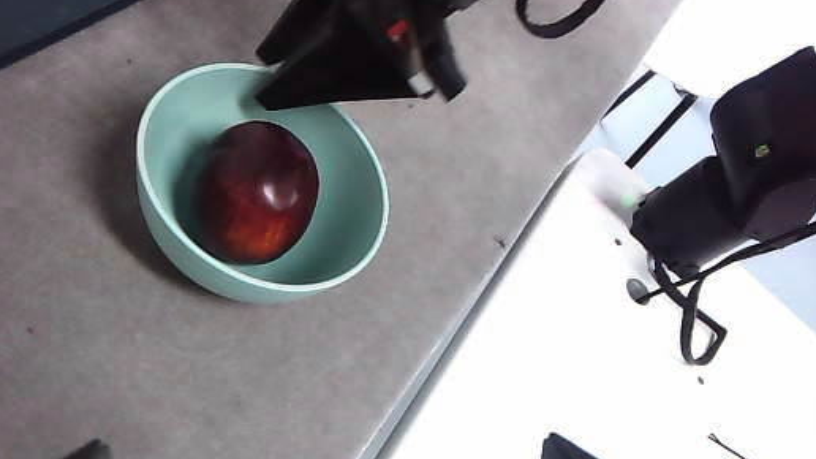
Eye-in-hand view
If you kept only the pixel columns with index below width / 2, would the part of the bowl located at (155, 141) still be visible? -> yes
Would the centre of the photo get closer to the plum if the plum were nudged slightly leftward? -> no
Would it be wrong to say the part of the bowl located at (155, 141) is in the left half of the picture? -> no
